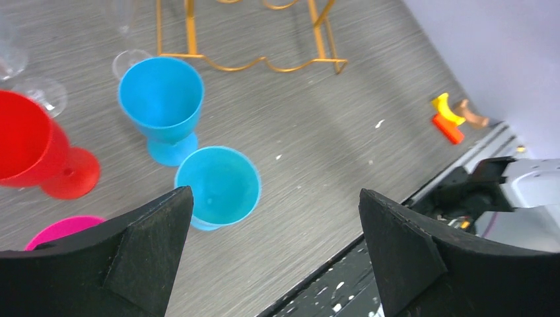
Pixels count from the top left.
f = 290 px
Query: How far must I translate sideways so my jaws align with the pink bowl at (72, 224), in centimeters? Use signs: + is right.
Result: -17.6
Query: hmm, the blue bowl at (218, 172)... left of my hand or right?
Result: left
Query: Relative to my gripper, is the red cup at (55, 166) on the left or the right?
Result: left
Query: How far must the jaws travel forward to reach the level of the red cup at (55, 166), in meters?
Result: 0.093
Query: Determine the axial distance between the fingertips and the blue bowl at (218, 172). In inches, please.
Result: 5.1
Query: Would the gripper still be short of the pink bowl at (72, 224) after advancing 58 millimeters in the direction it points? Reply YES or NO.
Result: NO
